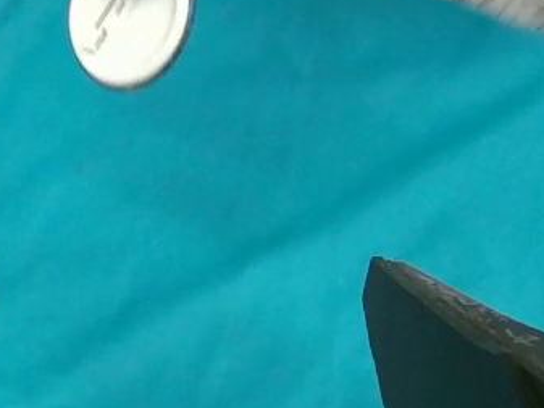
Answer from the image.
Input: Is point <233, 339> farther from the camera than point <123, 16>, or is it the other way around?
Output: Point <233, 339>.
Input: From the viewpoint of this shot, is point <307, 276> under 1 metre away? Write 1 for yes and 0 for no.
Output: 1
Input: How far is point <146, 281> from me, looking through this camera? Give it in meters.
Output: 0.40 metres.
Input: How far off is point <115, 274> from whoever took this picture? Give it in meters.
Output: 0.40 metres.
